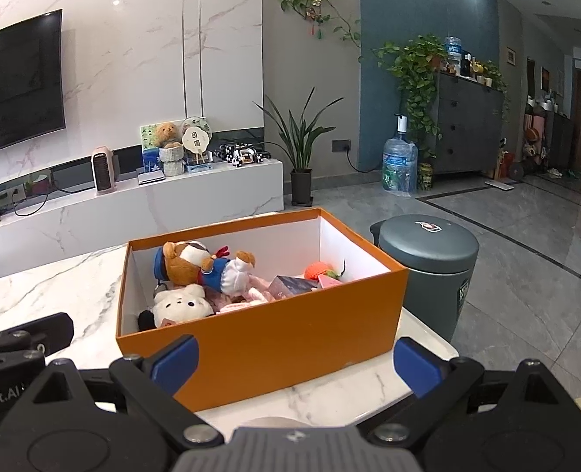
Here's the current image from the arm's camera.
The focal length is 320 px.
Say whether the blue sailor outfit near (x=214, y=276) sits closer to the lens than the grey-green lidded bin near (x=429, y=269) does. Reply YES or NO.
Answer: YES.
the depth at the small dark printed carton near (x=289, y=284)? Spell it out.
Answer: Thirty-eight centimetres.
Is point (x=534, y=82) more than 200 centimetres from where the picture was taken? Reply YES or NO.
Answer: YES.
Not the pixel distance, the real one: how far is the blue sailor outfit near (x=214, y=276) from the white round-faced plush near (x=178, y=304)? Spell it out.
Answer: Five centimetres.
